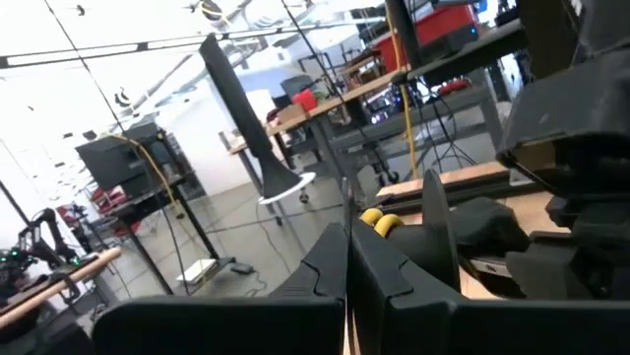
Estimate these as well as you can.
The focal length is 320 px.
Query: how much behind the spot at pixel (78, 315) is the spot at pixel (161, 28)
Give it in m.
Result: 2.19 m
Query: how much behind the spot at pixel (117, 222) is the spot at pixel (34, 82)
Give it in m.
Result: 0.71 m
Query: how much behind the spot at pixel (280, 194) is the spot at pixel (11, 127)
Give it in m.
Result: 1.12 m
